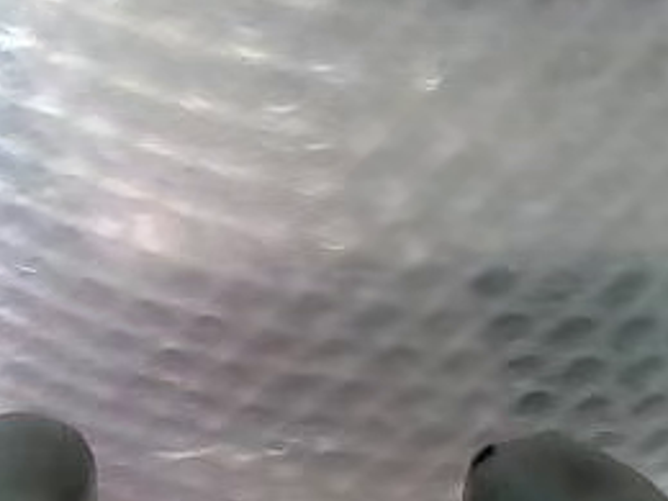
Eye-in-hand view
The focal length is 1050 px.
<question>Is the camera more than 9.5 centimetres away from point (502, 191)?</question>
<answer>yes</answer>
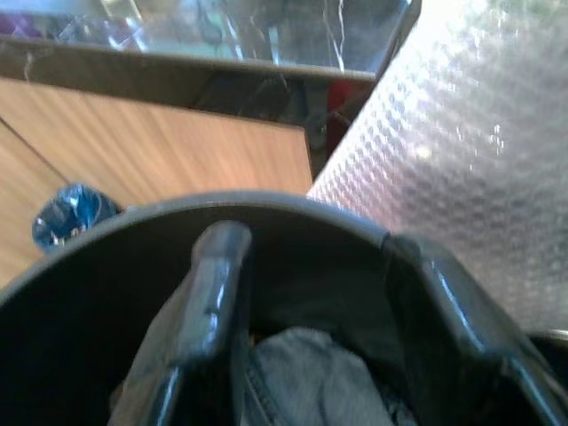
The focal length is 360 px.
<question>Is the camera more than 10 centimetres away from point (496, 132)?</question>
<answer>yes</answer>
